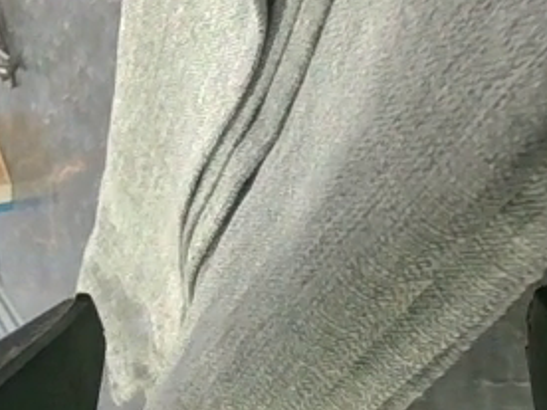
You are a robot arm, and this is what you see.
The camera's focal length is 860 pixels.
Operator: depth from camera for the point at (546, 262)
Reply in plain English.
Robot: From the lens, the point at (546, 262) is about 12.8 centimetres away.
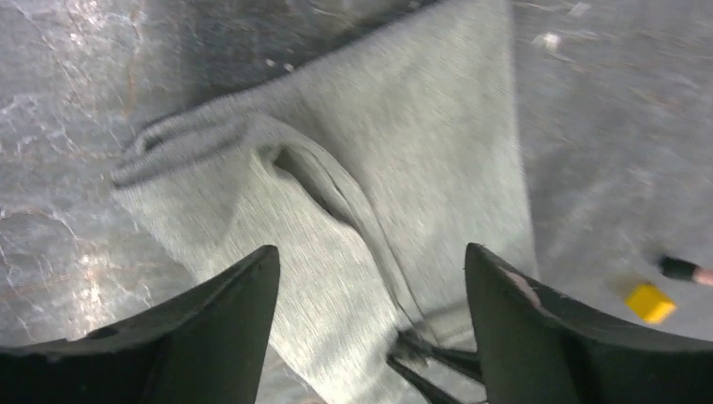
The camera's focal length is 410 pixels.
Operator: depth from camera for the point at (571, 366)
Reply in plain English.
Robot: From the lens, the point at (571, 366) is about 6.7 centimetres away.
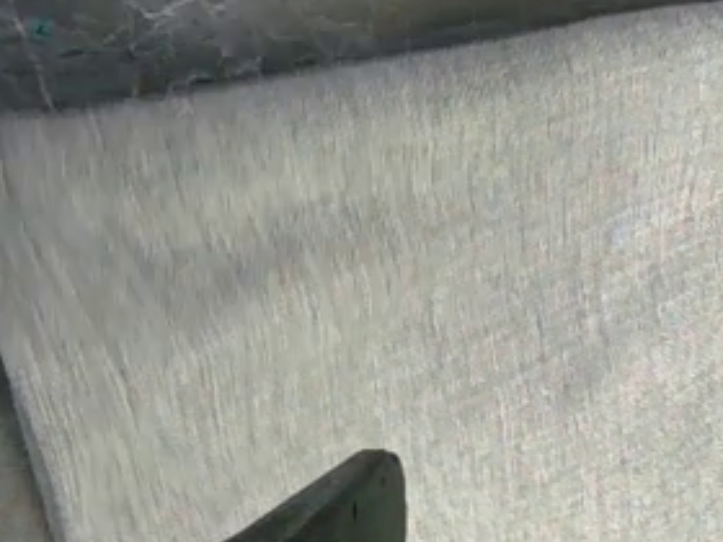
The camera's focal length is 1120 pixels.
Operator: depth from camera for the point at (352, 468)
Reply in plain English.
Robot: From the lens, the point at (352, 468) is about 13.6 centimetres away.
